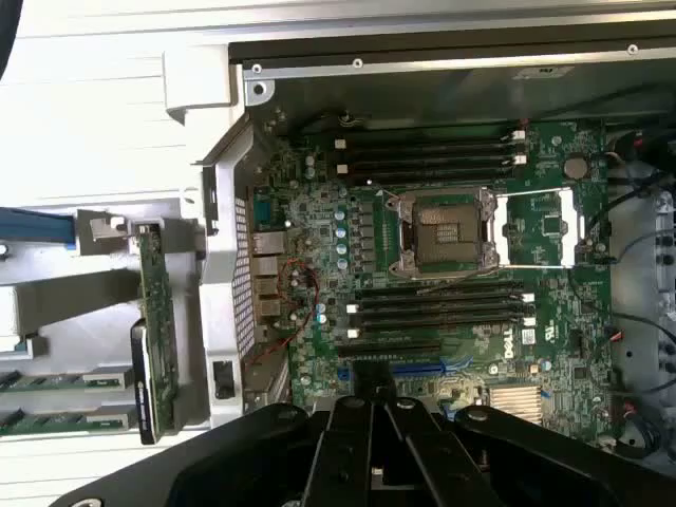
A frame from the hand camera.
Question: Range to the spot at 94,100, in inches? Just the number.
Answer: 14.6

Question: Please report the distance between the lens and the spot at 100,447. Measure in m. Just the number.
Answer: 0.381

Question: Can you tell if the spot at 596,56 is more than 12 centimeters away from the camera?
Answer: Yes.

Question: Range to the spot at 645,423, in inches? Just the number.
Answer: 14.2

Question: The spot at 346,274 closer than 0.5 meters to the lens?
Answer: Yes.

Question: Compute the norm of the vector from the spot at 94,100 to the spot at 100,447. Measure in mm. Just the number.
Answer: 317

